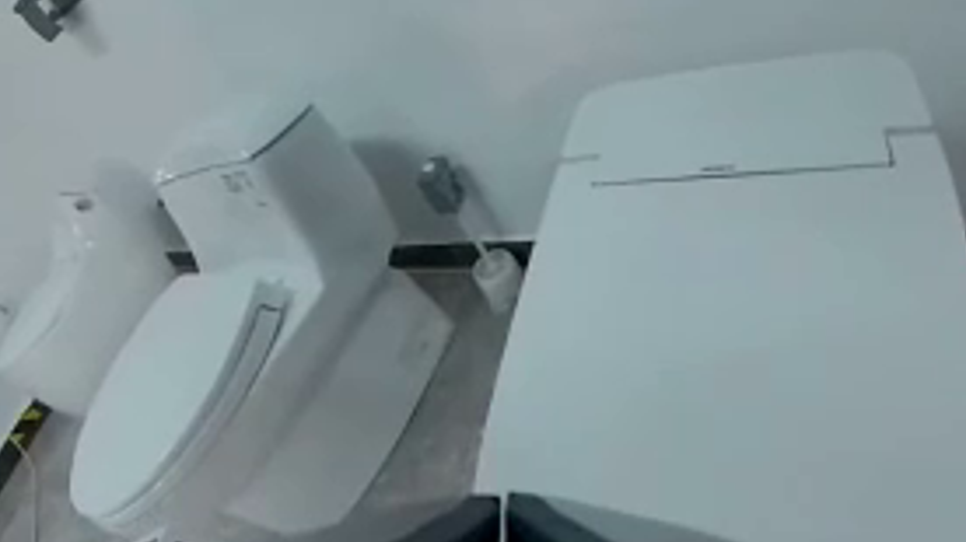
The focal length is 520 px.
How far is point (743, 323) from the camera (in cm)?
40.0
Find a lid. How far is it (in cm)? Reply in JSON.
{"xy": [183, 372], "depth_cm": 73.2}
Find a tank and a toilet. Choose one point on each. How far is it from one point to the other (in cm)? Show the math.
Tank: at (260, 183), depth ~ 77.6 cm
Toilet: at (260, 396), depth ~ 74.3 cm
Offset across the image ~ 32.7 cm
Depth offset = 77.6 - 74.3 = 3.3 cm
Total distance = sqrt(offset across the image**2 + depth offset**2) = sqrt(32.7**2 + 3.3**2) = 32.9 cm
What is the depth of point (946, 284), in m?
0.34
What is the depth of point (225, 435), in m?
0.69
